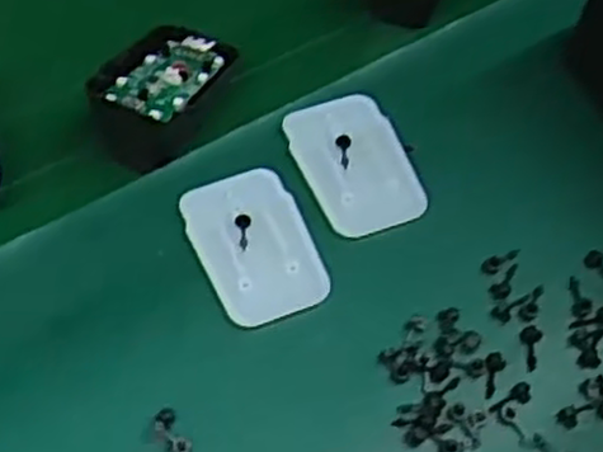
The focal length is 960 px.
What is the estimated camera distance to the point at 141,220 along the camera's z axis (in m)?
0.399

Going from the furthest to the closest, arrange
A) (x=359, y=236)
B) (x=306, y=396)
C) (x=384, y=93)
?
(x=384, y=93) > (x=359, y=236) > (x=306, y=396)

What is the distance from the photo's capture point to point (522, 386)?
370 millimetres

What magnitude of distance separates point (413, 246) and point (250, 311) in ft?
0.244

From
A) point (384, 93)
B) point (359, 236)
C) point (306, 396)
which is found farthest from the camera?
point (384, 93)

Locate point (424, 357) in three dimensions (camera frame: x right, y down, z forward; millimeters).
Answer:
(48, 51, 373)

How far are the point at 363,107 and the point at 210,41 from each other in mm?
77

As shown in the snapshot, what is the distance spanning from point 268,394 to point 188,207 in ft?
0.292

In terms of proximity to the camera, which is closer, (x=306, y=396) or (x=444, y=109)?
(x=306, y=396)

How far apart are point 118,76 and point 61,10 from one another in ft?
0.455

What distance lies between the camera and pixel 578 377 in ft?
1.230

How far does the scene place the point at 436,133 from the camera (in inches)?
17.20

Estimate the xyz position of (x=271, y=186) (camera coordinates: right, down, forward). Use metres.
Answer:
(-0.013, -0.017, 0.410)

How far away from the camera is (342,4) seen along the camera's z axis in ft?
1.604

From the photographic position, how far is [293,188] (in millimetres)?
410

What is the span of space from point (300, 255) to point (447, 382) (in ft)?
0.255

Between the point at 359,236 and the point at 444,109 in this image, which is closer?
the point at 359,236

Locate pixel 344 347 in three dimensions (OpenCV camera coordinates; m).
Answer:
(0.017, 0.047, 0.373)

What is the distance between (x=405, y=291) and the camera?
38.9 cm

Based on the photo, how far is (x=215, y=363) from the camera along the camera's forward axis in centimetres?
36.7

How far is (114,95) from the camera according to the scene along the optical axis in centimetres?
40.2

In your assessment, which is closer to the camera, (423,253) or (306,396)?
(306,396)

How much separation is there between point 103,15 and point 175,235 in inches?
7.53
